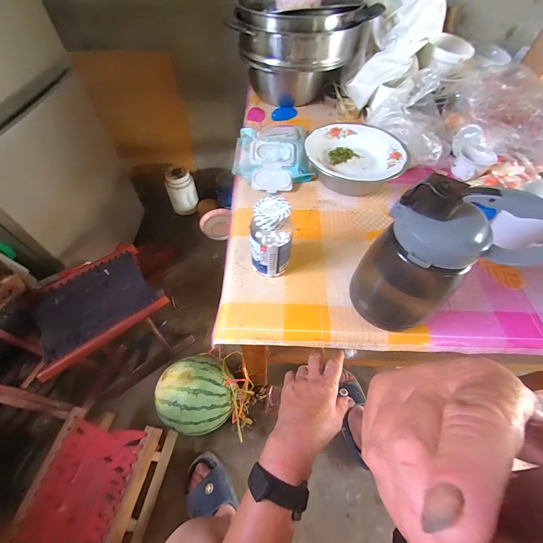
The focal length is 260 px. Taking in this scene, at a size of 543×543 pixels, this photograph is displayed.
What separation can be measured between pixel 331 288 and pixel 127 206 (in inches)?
41.16

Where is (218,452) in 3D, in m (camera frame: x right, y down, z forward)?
(-0.156, 0.527, 0.755)

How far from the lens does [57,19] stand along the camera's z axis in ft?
2.469

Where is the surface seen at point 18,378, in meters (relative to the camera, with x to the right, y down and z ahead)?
(-0.784, 0.330, 0.792)

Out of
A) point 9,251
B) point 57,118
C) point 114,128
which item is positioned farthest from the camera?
point 114,128

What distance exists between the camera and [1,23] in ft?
1.963

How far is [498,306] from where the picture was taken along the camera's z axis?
41.4 centimetres

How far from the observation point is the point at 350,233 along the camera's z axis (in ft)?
1.618

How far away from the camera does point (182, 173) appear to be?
1.130 meters

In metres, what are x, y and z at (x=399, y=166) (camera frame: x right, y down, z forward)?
(0.247, -0.205, 0.507)

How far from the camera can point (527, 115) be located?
0.576 meters

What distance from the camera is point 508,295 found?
1.407ft

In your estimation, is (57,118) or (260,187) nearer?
(260,187)

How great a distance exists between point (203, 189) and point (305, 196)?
86.7 cm

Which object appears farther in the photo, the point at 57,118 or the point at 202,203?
the point at 202,203

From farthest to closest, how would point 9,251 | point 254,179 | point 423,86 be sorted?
point 9,251, point 423,86, point 254,179

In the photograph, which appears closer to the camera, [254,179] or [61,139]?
[254,179]

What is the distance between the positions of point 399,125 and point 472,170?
0.573 feet

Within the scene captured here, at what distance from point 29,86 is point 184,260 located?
26.71 inches

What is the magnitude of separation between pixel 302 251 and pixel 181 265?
2.552 ft

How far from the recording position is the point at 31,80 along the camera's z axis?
68.3 cm

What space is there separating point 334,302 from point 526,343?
0.911 feet

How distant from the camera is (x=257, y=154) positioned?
21.98 inches
